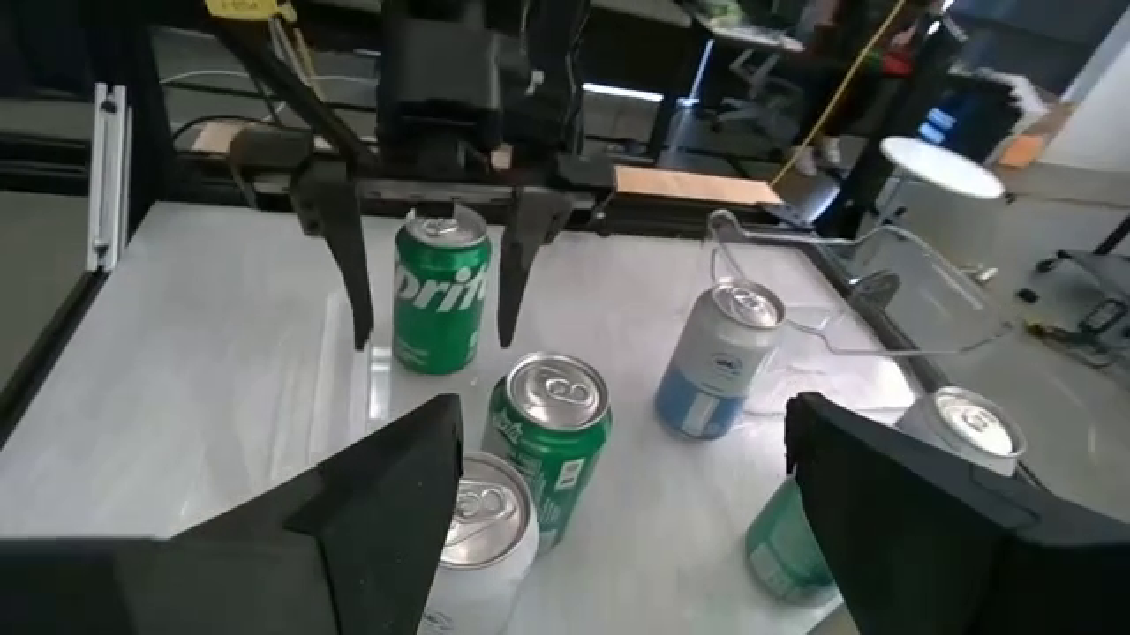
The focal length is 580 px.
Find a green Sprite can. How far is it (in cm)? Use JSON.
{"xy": [438, 290], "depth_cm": 38.4}
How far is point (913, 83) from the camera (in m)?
2.281
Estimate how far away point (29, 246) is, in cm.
45.6
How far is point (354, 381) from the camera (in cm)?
42.4
